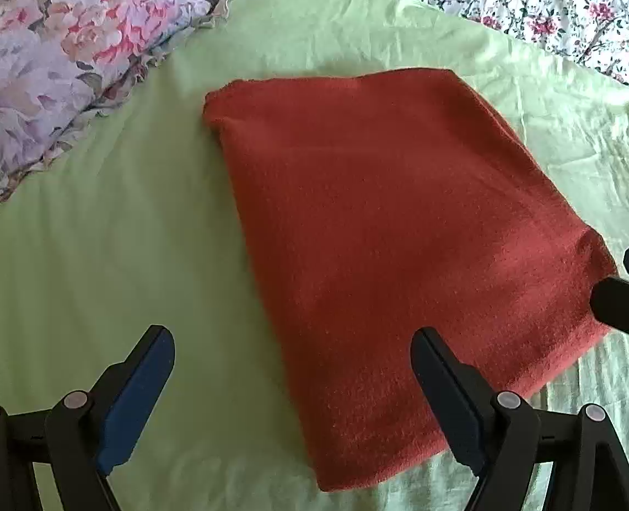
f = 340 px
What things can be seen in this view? A folded red cloth, a green sheet, floral fabrics at the top corners and black gripper parts are in view.
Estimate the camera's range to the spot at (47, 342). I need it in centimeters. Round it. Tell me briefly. Roughly 17 cm from the viewpoint.
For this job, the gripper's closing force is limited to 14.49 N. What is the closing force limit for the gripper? 14.49 N
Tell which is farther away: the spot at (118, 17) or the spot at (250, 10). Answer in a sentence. The spot at (250, 10) sits farther back.
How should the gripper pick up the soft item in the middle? Pinch an edge or corner gently, then lift slowly.
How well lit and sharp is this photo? The photo is evenly lit and mostly clear, with no harsh shadows.
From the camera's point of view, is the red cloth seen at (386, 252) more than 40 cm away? nope
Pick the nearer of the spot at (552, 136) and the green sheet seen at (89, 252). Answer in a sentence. The green sheet seen at (89, 252) is in front.
